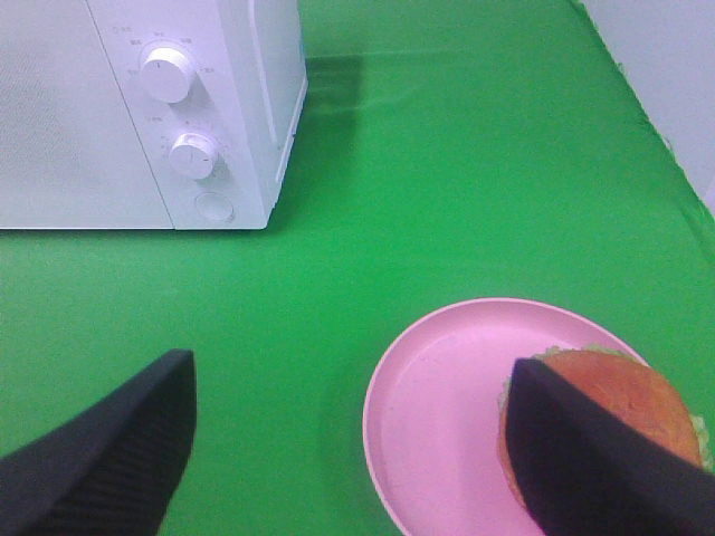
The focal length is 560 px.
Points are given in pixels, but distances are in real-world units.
Pixel (341, 310) and pixel (542, 446) are 37.4 cm apart.
Pixel (552, 170) sits 59.3 cm from the camera.
The segment joining pixel (451, 198) and pixel (360, 510) has a length of 32.0 cm.
In this image, the depth of pixel (569, 189) is roughly 57.0 cm.
From the camera's viewpoint, the closer of pixel (360, 510) and pixel (451, 198) is pixel (360, 510).
Measured from the camera, pixel (341, 310) is 47.6 cm away.
Measured in 3D, the distance from pixel (569, 189) to pixel (552, 170) is 3.3 cm.
In camera coordinates, pixel (74, 317) has a depth of 49.1 cm.
